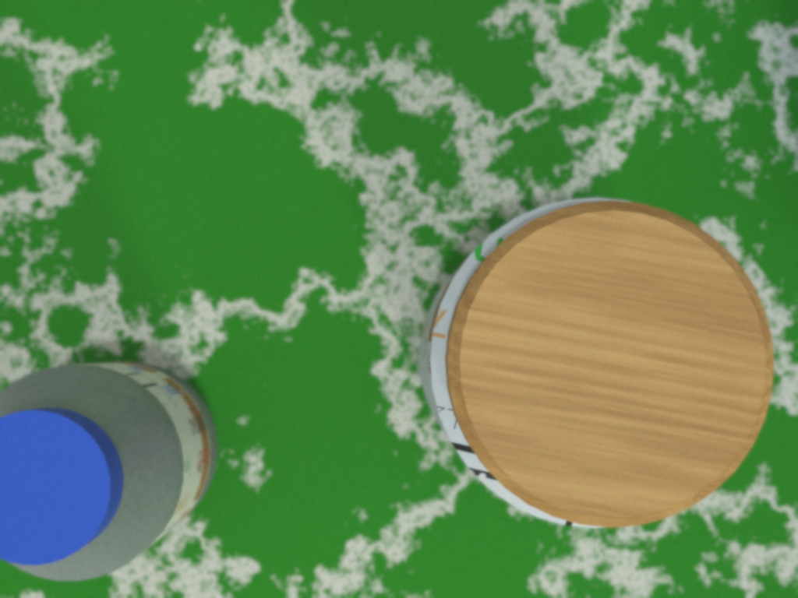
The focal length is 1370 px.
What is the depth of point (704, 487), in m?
0.238
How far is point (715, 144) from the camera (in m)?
0.369
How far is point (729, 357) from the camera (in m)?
0.238
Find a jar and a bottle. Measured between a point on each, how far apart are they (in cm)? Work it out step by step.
Jar: pixel (599, 363), depth: about 23.8 cm
Bottle: pixel (98, 465), depth: about 26.5 cm
Difference across the image: about 9.6 cm
Depth difference = 26.5 - 23.8 = 2.7 cm
Distance = sqrt(difference across the image^2 + depth difference^2) = sqrt(9.6^2 + 2.7^2) = 10.0 cm
